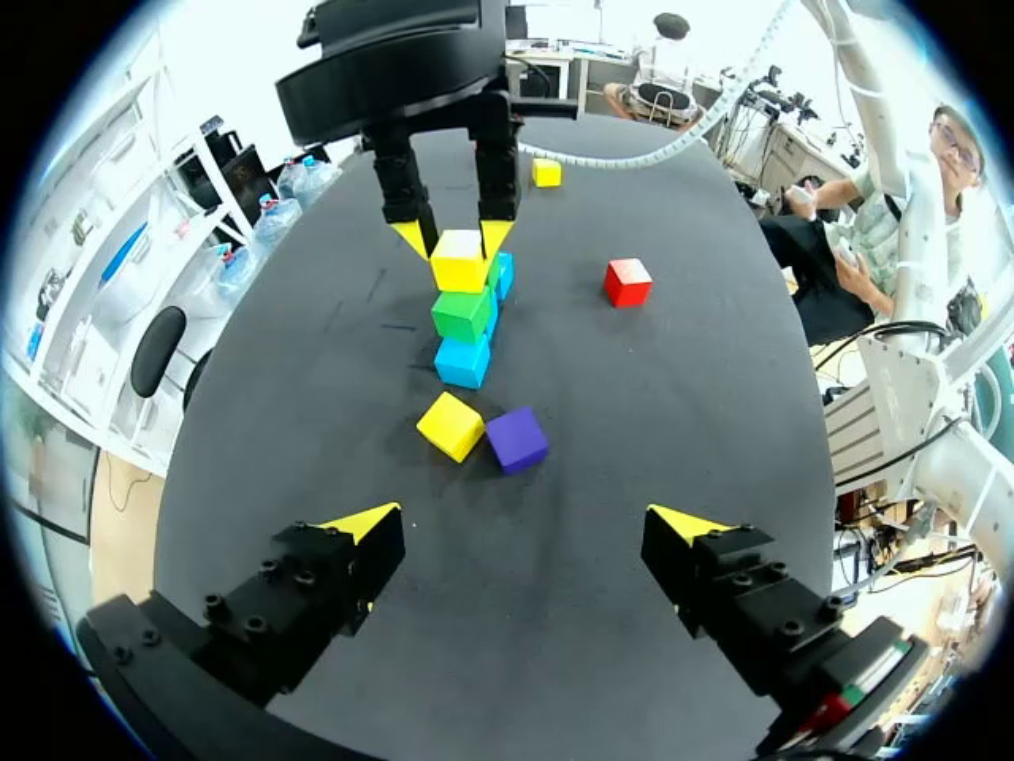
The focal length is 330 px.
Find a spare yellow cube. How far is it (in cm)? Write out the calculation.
Location: (452, 425)
Edges: (436, 447), (467, 406)
Apparent span = √((467 − 436)² + (447 − 406)²) = 51 px
Physical span ≈ 3.3 cm
Distance = focal length × physical span / apparent span = 330 × 3.3 / 51 = 21.4 cm
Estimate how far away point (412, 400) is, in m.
0.243
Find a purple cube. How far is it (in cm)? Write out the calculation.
Location: (518, 439)
Edges: (504, 413), (530, 464)
Apparent span = √((530 − 504)² + (464 − 413)²) = 57 px
Physical span ≈ 3.5 cm
Distance = focal length × physical span / apparent span = 330 × 3.5 / 57 = 20.3 cm
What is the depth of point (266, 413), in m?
0.239
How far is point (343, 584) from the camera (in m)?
0.062
